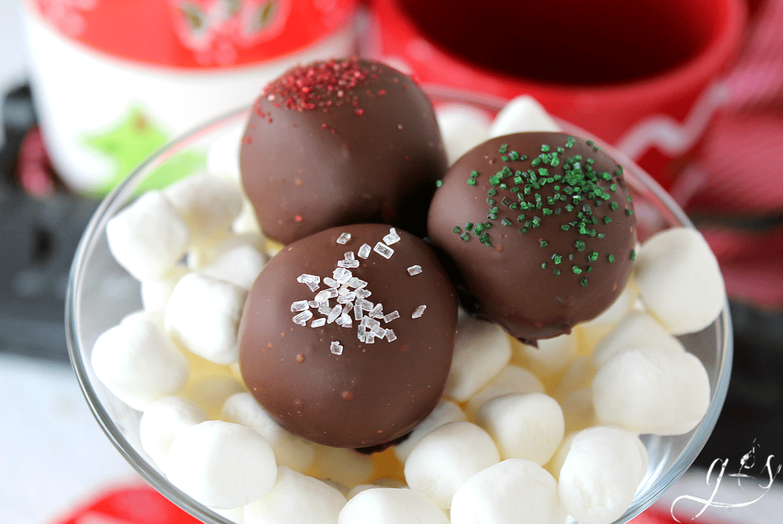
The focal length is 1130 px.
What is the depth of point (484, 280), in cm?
14.5
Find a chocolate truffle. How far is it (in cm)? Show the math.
Position in the image: (350, 334)
Edges: (291, 430), (411, 234)
Span in pixels = √((411 - 291)² + (430 - 234)²) = 230 px
True span ≈ 2.9 cm
Distance from the camera = focal length · true span / span in pixels = 1130 · 2.9 / 230 = 14.2 cm
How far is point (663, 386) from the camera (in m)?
0.148
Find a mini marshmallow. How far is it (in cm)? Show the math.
Position in the image: (651, 391)
Edges: (593, 390), (709, 392)
Span in pixels = √((709 - 593)² + (392 - 390)²) = 116 px
True span ≈ 1.5 cm
Distance from the camera = focal length · true span / span in pixels = 1130 · 1.5 / 116 = 14.6 cm
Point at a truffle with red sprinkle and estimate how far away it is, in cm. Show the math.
Position in the image: (341, 150)
Edges: (240, 166), (439, 134)
Span in pixels = √((439 - 240)² + (166 - 134)²) = 202 px
True span ≈ 2.7 cm
Distance from the camera = focal length · true span / span in pixels = 1130 · 2.7 / 202 = 15.1 cm
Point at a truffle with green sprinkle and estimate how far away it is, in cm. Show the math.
Position in the image: (542, 233)
Edges: (482, 144), (589, 319)
Span in pixels = √((589 - 482)² + (319 - 144)²) = 205 px
True span ≈ 2.6 cm
Distance from the camera = focal length · true span / span in pixels = 1130 · 2.6 / 205 = 14.3 cm
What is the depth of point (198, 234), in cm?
17.1
